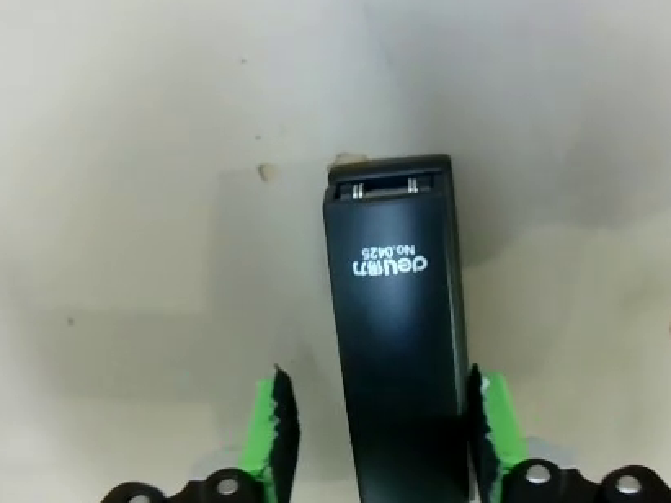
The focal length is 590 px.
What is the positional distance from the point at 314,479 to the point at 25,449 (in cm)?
12.7

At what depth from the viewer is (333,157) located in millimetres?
158

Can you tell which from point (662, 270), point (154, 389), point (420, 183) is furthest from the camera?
point (154, 389)

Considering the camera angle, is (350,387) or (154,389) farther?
(154,389)

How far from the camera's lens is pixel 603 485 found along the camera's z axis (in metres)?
0.094

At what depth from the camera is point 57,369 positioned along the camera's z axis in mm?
201

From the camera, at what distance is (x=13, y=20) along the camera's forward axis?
155mm

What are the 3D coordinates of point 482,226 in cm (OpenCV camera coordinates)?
(4.0, -0.7, 15.9)

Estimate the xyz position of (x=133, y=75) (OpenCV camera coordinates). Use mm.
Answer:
(-58, -49, 157)

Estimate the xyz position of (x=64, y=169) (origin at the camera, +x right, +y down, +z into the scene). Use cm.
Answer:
(-8.5, -2.5, 17.0)

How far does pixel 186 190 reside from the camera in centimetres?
16.7

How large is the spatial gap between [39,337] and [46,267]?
3.0 centimetres

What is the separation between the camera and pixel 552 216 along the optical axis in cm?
15.5

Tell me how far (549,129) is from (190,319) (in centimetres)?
12.1

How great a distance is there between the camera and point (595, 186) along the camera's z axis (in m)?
0.151

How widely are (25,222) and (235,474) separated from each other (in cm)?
12.3

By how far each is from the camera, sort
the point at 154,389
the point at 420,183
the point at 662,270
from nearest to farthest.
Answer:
1. the point at 420,183
2. the point at 662,270
3. the point at 154,389

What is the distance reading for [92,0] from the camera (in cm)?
15.0

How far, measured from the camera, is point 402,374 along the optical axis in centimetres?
13.9

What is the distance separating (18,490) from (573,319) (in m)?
0.247

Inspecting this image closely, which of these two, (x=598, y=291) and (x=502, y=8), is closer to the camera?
(x=502, y=8)

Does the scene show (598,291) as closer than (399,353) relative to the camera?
No

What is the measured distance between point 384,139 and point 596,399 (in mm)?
108
